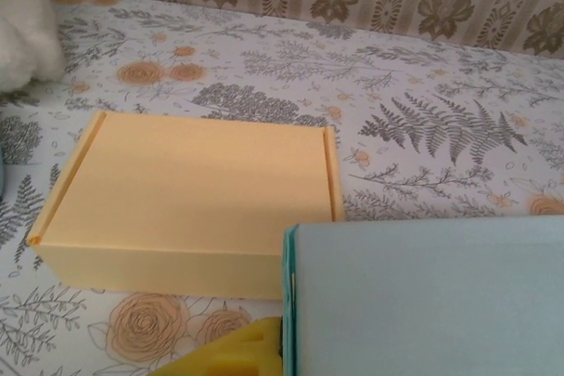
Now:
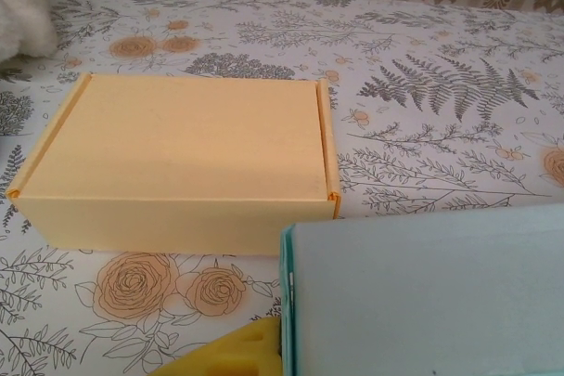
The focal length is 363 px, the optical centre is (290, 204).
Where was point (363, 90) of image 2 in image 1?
[364, 129]
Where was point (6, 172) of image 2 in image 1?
[16, 203]
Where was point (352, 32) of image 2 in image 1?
[353, 66]
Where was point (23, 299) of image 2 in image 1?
[37, 339]
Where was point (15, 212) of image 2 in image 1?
[26, 247]
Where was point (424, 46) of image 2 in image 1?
[421, 85]
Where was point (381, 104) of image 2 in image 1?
[381, 144]
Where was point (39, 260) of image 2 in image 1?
[52, 298]
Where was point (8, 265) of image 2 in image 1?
[21, 304]
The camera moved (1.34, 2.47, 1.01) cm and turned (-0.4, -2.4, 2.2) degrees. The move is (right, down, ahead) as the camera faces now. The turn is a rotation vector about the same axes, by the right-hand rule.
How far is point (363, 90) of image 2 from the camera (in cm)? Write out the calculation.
Match in image 1: (364, 129)
Lens distortion: small
With the camera's turn undone = (364, 129) rotated by (0.4, 2.4, -2.2) degrees = (377, 123)
Disparity in y = 123 - 90 = 33 px
Pixels from centre = 123 - 204 = -81 px
Depth = (focal length · move down - pixels from centre · move ahead) / disparity = (363 · 2.47 - (-81) · 1.01) / 33 = (896.61 - (-81.81)) / 33 = 978.42 / 33 = 29.6 cm
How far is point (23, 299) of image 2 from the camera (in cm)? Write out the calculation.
Match in image 1: (37, 339)
Lens distortion: small
With the camera's turn undone = (37, 339) rotated by (0.4, 2.4, -2.2) degrees = (65, 342)
Disparity in y = 342 - 299 = 43 px
Pixels from centre = 342 - 204 = 138 px
Depth = (focal length · move down - pixels from centre · move ahead) / disparity = (363 · 2.47 - 138 · 1.01) / 43 = (896.61 - 139.38) / 43 = 757.23 / 43 = 17.6 cm
